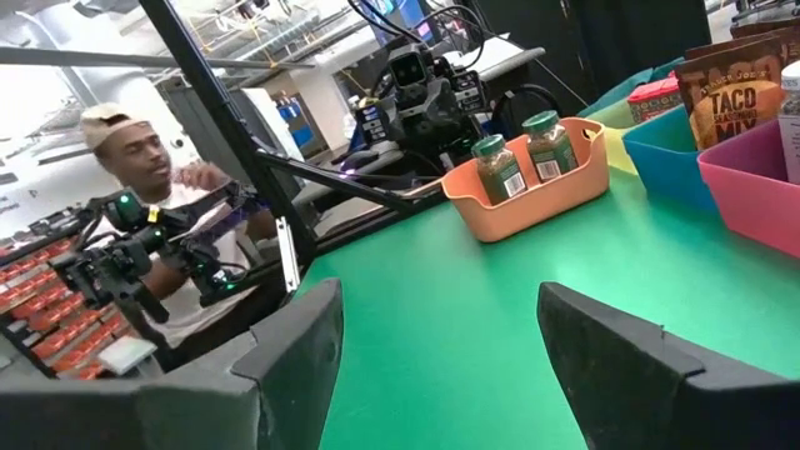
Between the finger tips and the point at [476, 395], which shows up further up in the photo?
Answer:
the finger tips
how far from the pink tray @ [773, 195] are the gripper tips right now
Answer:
approx. 0.294m
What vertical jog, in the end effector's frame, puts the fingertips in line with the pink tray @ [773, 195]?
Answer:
down by 0.021m
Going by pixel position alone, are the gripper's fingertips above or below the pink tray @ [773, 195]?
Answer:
below
